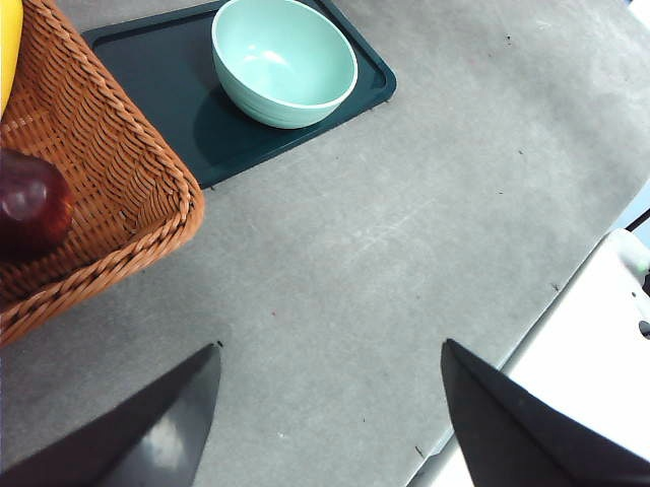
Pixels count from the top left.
Seen from the wrist camera, should the robot steer its gripper right or left to retreat from the red apple?
right
For someone standing behind the camera and looking the same way, is the red apple to their right or left?
left
